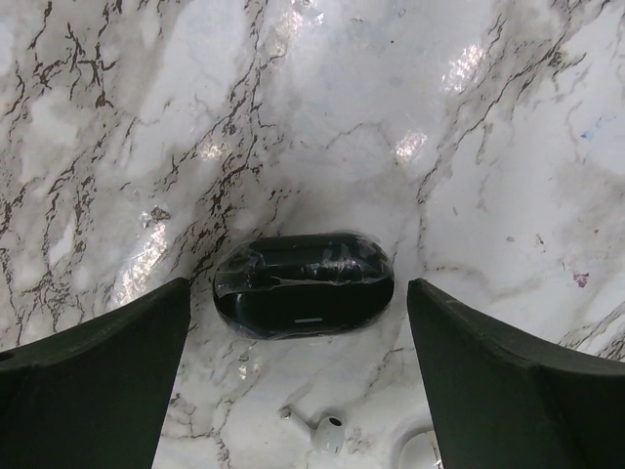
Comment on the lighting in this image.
Fairly even, with some bright reflections
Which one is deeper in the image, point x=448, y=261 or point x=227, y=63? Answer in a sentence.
Measured from the camera, the farther of point x=227, y=63 and point x=448, y=261 is point x=448, y=261.
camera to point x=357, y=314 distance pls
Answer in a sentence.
The distance from the camera to point x=357, y=314 is 13.7 cm.
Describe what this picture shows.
A glossy black rounded case lies on a marble-patterned surface between two dark gripper fingers, with small white objects near the bottom edge.
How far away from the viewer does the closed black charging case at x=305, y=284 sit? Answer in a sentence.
The scene depth at the closed black charging case at x=305, y=284 is 13.1 cm.
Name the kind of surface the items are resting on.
A white and grey marble-patterned surface
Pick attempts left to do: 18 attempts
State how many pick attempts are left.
There are 18 attempts left.
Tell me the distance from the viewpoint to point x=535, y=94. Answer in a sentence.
The range from the camera to point x=535, y=94 is 14.5 cm.
